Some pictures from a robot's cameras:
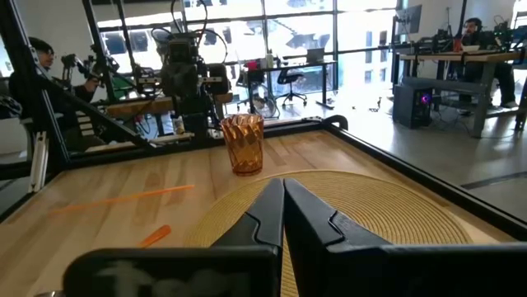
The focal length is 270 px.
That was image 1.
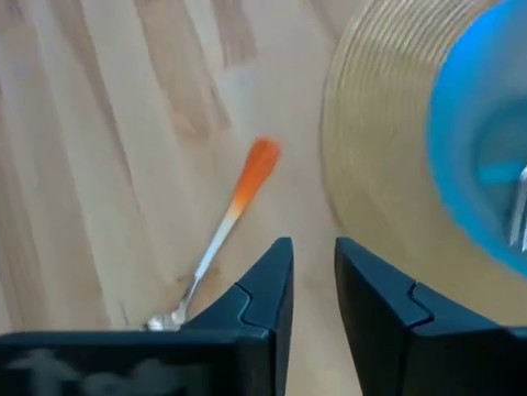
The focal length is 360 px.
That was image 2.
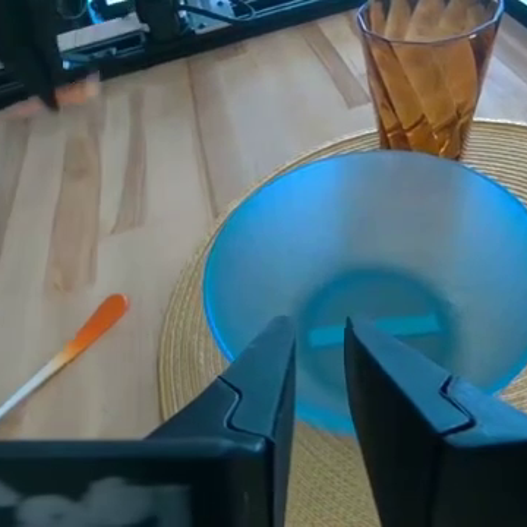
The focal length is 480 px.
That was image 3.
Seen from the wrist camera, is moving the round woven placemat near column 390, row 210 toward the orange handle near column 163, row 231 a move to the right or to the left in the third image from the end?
left

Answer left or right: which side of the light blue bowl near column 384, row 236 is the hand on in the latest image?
left

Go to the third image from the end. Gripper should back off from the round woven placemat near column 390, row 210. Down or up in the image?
up

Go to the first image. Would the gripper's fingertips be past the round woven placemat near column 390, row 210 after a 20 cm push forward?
no

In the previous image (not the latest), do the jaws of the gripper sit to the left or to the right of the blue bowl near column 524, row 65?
left

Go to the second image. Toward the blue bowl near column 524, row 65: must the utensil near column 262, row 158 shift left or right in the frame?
right

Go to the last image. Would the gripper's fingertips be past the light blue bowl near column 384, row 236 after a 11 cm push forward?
no

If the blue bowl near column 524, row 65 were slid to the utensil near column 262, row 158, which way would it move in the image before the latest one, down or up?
down

